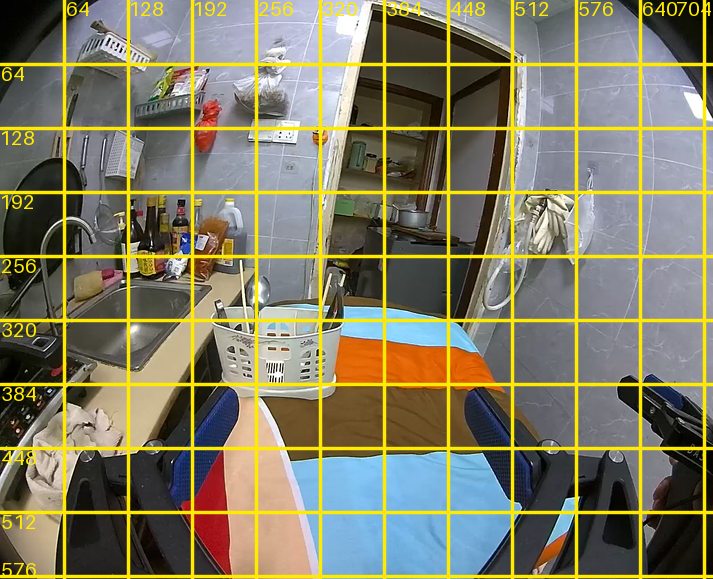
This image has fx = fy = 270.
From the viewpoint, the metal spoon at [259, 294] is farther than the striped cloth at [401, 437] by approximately 6 cm.
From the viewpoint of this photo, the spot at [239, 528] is 19 cm away.
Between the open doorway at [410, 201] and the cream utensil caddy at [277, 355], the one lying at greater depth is the open doorway.
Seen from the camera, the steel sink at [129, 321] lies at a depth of 66 cm.
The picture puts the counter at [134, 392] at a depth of 31 cm.
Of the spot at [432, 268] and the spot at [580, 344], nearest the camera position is the spot at [580, 344].
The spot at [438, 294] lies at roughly 153 cm from the camera.
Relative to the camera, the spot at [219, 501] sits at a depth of 21 cm.
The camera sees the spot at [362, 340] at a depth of 59 cm.
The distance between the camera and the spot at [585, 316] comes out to 66 cm.
